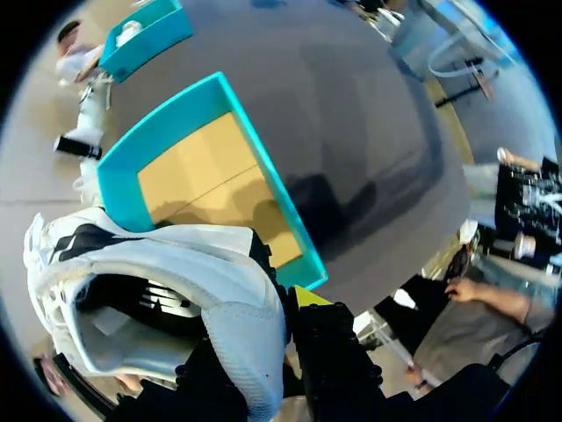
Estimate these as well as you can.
The segment joining the surface at column 407, row 83 and the surface at column 320, row 125 has a length of 403 millimeters.
Measured from the camera, the closer of the surface at column 210, row 103 and the surface at column 407, row 83 is the surface at column 210, row 103.
Straight-line distance, the surface at column 203, row 217 to the surface at column 210, row 103: 235 millimeters.
Of the surface at column 340, row 60 and the surface at column 160, row 112, the camera is closer to the surface at column 160, row 112.
The actual distance between the surface at column 340, row 60 and the surface at column 135, row 139 is close to 547 millimeters.
From where the picture was taken, the surface at column 320, row 125 is about 378 millimeters away.
